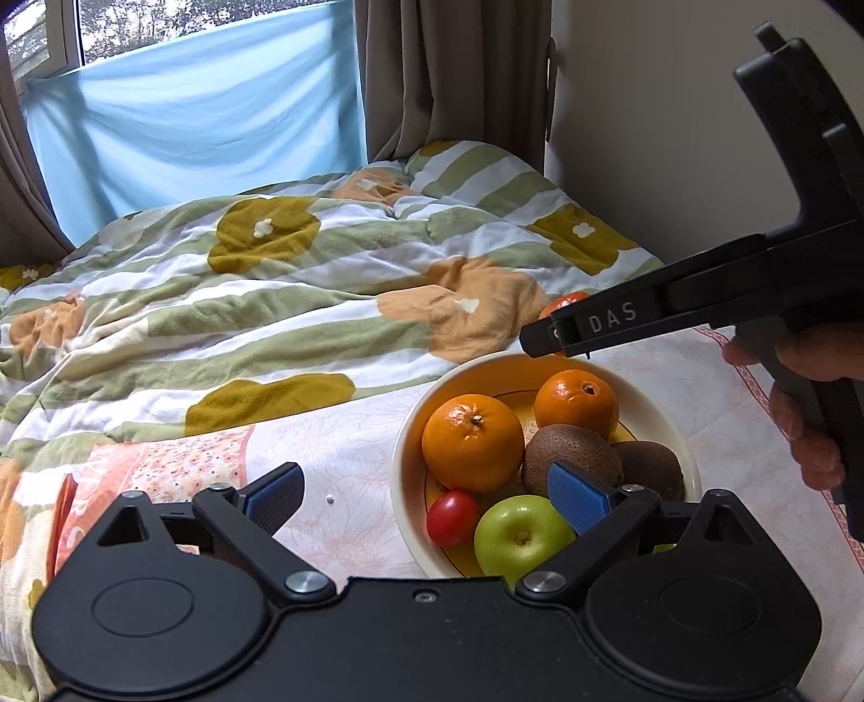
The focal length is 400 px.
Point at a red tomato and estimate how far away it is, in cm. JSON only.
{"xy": [454, 515], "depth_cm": 21.1}
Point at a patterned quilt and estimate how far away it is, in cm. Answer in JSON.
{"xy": [286, 298], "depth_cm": 67.5}
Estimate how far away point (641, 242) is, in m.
0.990
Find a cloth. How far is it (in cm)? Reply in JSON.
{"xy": [445, 69], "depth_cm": 88.1}
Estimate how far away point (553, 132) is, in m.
1.158
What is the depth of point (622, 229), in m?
1.047
